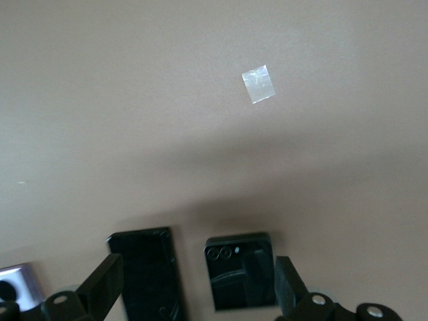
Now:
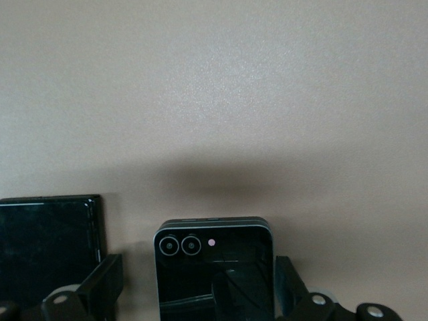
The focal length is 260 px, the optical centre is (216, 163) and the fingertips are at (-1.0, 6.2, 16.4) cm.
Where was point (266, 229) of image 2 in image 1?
[267, 240]
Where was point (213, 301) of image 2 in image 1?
[244, 274]
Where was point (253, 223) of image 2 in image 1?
[259, 238]
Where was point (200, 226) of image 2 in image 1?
[229, 242]
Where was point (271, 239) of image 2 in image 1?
[271, 244]
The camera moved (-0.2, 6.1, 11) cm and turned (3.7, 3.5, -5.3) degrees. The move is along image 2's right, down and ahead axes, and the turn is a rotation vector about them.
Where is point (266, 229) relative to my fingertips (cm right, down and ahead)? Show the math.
Same point in image 1: (267, 240)
Lens distortion: small
Without the rotation = (267, 240) rotated by (-3.7, -3.5, 5.3) degrees = (243, 262)
Disparity in y = 262 - 229 = 33 px
Pixels from centre = 262 - 163 = 99 px
Depth = (focal length * move down - pixels from centre * move ahead) / disparity = (260 * 6.1 - 99 * 11) / 33 = (1586 - 1089) / 33 = 497 / 33 = 15.1 cm
Right of the camera = (x - centre x) * depth / focal length = (266 - 216) * 15.1 / 260 = 2.9 cm
Down from the camera = (y - centre y) * depth / focal length = (229 - 163) * 15.1 / 260 = 3.8 cm
From the fingertips = (right, down, depth) - fingertips = (2.9, 3.8, 15.1) - (-1.0, 6.2, 16.4) = (3.9, -2.4, -1.3) cm
Is that point where the fingertips would close? no
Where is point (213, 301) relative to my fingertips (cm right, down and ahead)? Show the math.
Same point in image 1: (244, 274)
Lens distortion: small
Without the rotation = (244, 274) rotated by (-3.7, -3.5, 5.3) degrees = (217, 295)
Disparity in y = 295 - 301 = -6 px, too small to triangulate
Depth ~ 15.6 cm
Right of the camera = (x - centre x) * depth / focal length = (213 - 216) * 15.6 / 260 = -0.2 cm
Down from the camera = (y - centre y) * depth / focal length = (301 - 163) * 15.6 / 260 = 8.3 cm
From the fingertips = (right, down, depth) - fingertips = (-0.2, 8.3, 15.6) - (-1.0, 6.2, 16.4) = (0.8, 2.1, -0.8) cm
Is that point where the fingertips would close? no
